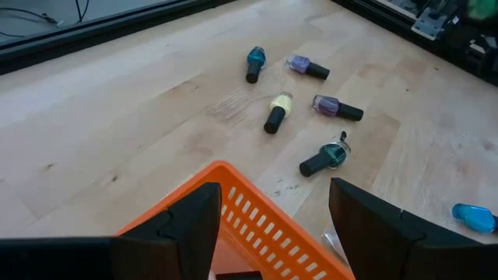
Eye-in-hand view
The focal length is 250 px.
1. Relative to the purple nail polish bottle seen at (327, 105), is a rightward gripper move in the camera view a move away from or toward it?
A. toward B. away from
A
2. Is the purple nail polish bottle seen at (327, 105) in the direction the gripper goes when it moves left in the camera image?
A. yes B. no
B
